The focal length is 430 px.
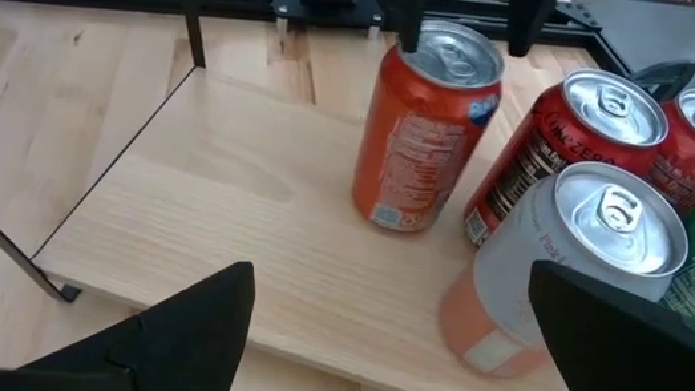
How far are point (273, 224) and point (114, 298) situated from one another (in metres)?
0.101

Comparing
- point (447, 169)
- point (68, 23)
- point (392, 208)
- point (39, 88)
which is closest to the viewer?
point (447, 169)

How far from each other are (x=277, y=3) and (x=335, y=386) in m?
0.394

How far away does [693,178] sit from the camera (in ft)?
0.708

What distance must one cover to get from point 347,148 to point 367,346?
0.516 ft

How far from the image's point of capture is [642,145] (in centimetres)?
20.0

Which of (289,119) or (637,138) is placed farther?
(289,119)

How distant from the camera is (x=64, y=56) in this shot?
40.2 cm

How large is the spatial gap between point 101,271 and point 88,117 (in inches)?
6.82

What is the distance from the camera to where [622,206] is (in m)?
0.175

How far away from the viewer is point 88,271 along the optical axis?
0.809ft

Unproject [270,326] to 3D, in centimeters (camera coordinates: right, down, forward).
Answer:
(-4.4, 7.5, 24.6)

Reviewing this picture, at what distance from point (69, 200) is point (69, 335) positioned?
4.04 inches

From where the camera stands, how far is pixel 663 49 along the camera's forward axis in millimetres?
2270

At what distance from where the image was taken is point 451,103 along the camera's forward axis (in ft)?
0.708

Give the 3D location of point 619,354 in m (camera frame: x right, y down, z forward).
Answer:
(0.048, 0.028, 0.074)

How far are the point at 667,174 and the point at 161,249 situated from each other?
28.9 cm

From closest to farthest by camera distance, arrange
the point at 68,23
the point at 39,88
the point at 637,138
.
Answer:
the point at 637,138 → the point at 39,88 → the point at 68,23

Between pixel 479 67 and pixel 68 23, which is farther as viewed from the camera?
pixel 68 23

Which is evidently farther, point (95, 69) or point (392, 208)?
point (95, 69)

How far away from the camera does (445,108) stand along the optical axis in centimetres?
21.7

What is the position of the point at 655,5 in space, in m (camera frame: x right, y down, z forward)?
(1.884, -1.156, 2.587)

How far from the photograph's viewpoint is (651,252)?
16.4 centimetres
